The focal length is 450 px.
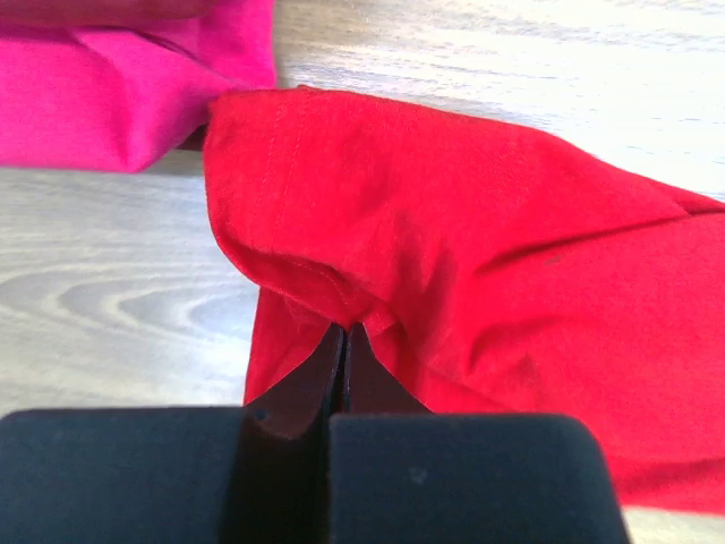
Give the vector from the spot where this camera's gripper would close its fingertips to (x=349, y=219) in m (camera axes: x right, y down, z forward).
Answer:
(0.001, -0.038, 0.001)

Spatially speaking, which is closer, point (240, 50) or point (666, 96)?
point (240, 50)

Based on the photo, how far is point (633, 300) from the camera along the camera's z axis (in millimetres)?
161

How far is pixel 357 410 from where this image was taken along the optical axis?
0.078m

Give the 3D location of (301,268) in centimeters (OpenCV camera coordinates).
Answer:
(-2.2, -0.3, 15.6)

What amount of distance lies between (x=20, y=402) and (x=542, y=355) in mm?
209

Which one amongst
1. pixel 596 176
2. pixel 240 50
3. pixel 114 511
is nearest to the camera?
pixel 114 511

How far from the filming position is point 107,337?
0.575 feet

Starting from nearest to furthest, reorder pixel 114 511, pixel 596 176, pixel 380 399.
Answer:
1. pixel 114 511
2. pixel 380 399
3. pixel 596 176

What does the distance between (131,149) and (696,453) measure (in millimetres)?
225

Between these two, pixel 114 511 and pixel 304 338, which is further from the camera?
pixel 304 338

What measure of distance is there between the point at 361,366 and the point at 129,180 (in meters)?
0.118

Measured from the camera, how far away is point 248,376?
174mm

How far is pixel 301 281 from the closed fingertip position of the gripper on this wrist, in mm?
24

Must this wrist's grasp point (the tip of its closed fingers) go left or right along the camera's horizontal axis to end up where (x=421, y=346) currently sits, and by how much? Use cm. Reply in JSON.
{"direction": "right", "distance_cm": 2.7}

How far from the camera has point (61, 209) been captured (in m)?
0.164

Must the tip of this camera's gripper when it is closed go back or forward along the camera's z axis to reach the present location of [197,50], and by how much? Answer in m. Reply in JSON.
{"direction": "back", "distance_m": 0.023}

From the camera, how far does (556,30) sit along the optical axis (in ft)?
0.498

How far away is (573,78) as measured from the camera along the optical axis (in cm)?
15.5

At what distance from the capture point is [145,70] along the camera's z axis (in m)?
0.107

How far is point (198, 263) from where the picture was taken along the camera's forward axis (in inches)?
6.65

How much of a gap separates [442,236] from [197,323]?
0.100 m

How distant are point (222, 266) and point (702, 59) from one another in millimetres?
188

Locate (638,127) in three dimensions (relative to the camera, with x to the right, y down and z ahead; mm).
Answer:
(99, -54, 159)

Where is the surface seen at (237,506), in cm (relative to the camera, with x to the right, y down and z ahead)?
(-1.1, 1.9, 3.6)

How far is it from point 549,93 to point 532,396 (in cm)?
11.0
